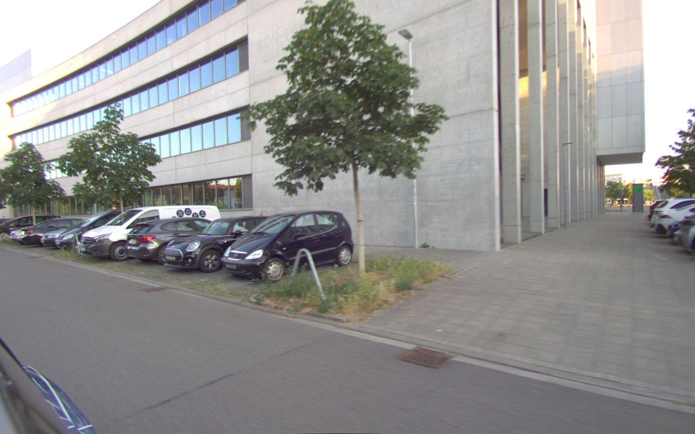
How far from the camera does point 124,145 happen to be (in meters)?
15.1

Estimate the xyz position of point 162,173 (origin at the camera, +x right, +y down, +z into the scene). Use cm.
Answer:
(-1188, -273, 2392)

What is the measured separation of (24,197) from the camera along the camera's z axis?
71.4ft

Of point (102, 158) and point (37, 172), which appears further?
point (37, 172)

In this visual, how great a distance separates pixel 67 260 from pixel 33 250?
737 cm

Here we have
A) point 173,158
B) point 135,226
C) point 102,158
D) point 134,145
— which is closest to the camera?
point 135,226

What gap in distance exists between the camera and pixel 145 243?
11133 millimetres

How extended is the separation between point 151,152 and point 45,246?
6974 millimetres

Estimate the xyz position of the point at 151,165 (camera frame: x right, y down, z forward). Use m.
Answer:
(-8.30, -2.12, 15.70)

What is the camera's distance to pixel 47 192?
2298 centimetres

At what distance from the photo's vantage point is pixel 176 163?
2293 cm

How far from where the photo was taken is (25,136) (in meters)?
37.3

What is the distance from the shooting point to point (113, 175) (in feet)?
49.4

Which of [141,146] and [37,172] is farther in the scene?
[37,172]

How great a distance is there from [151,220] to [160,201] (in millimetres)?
17189

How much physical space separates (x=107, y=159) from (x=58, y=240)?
4579 millimetres

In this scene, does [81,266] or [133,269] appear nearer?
[133,269]

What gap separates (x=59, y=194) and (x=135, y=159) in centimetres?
1503

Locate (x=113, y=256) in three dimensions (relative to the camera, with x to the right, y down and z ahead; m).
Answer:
(-7.93, 1.38, 12.53)

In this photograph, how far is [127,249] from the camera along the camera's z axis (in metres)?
11.5

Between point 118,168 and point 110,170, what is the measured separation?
1.14ft

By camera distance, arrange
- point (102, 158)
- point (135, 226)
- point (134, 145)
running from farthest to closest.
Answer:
point (134, 145)
point (102, 158)
point (135, 226)

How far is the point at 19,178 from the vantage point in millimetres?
23460
